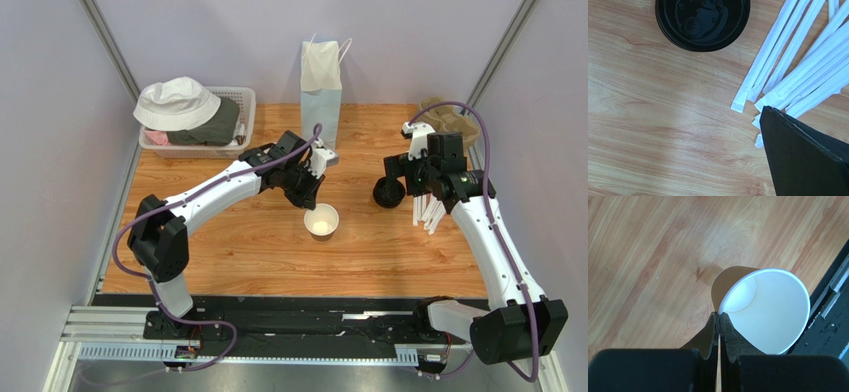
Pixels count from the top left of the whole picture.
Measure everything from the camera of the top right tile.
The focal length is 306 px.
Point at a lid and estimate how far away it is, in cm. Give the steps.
Location: (702, 3)
Edge pixels: (655, 3), (749, 3)
Size in the image = 749 - 655 = 94 px
Actual size ~ 9.3 cm
Depth = focal length * actual size / size in the image = 306 * 9.3 / 94 = 30.3 cm
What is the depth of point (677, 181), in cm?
36.0
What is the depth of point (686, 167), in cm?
35.8
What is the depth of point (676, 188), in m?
0.361
